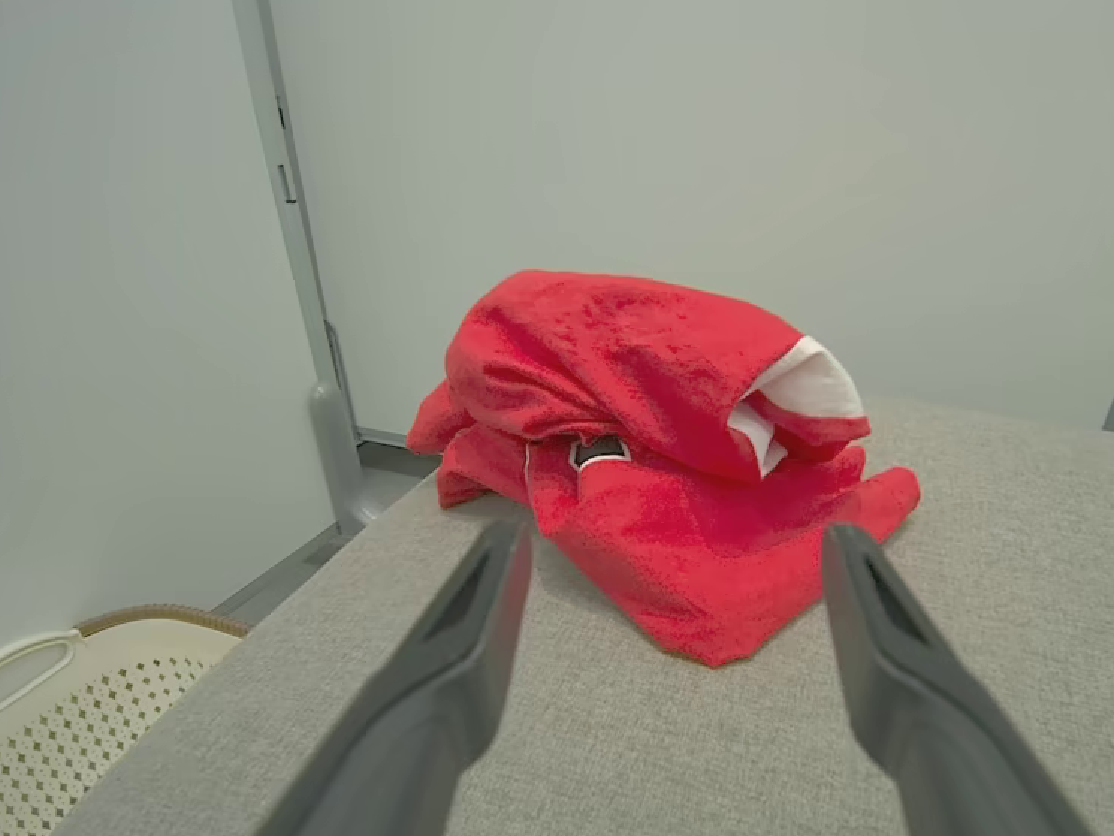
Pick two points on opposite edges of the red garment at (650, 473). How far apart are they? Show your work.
Real size: about 12.3 cm
Endpoints: (586, 574), (756, 308)
Apparent size = sqrt((756 - 586)^2 + (574 - 308)^2) = 316 px
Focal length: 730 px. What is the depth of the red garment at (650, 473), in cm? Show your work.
Distance = focal length * real size / apparent size = 730 * 12.3 / 316 = 28.4 cm
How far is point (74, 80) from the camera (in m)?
0.488
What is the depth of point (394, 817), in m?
0.066
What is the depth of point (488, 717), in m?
0.083
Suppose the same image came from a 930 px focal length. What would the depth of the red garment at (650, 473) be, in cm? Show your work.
Distance = focal length * real size / apparent size = 930 * 12.3 / 316 = 36.2 cm
